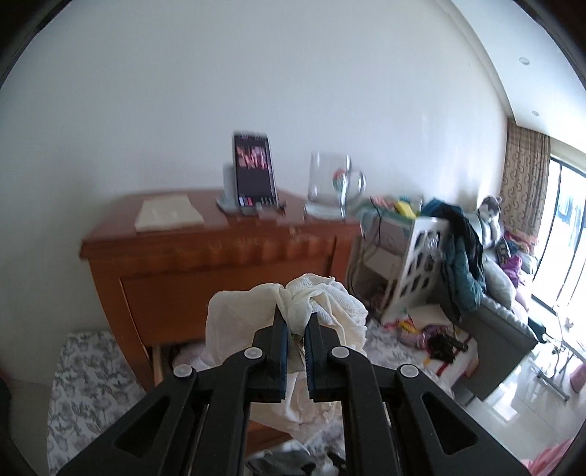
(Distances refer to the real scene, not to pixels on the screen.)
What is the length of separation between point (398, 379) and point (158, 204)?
46.9 centimetres

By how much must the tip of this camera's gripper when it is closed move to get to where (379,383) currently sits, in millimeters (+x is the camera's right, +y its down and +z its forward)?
(32, 13, -65)

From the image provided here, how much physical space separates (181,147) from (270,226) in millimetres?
454

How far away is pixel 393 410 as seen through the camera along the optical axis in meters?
0.059

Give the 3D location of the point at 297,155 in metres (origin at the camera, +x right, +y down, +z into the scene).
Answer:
(0.022, -0.337, 0.739)

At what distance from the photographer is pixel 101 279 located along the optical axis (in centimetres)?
25.2

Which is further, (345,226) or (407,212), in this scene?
(407,212)

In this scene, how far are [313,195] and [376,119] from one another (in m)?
0.677

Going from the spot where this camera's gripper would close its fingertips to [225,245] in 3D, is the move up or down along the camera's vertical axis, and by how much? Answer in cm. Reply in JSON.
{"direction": "up", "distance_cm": 4.3}

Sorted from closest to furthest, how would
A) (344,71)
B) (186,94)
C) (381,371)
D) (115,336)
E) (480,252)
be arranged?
(381,371)
(115,336)
(186,94)
(344,71)
(480,252)

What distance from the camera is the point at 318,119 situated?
0.716 metres

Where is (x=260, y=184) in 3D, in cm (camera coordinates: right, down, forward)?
(-5.6, -12.3, 40.3)

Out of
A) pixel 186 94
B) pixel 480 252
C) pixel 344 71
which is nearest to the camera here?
pixel 186 94

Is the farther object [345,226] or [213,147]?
[213,147]

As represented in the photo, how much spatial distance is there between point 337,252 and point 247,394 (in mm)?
407

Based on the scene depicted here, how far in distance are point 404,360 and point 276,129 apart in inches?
37.29

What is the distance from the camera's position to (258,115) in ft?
2.043

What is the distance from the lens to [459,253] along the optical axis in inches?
33.11

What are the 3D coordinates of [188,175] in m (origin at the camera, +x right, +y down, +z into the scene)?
(-0.311, -0.228, 0.606)

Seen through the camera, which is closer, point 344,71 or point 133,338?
point 133,338

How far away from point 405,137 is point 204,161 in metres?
0.950

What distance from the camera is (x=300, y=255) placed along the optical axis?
1.376ft

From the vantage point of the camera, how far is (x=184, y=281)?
0.332 metres

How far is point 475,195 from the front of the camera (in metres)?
1.622

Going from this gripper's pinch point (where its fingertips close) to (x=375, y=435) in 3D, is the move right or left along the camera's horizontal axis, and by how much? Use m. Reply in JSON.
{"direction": "right", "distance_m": 0.022}

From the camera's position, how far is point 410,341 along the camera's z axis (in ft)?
2.532

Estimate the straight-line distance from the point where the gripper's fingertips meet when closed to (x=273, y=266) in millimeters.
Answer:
274
